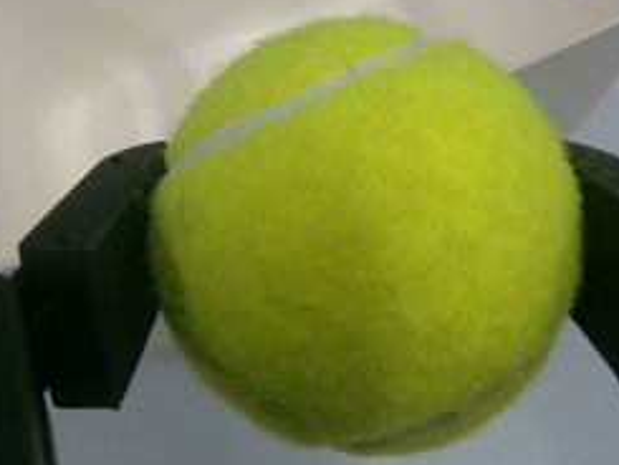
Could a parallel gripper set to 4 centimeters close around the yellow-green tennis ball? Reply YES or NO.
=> NO
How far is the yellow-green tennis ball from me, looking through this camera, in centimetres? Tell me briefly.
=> Roughly 7.0 centimeters.
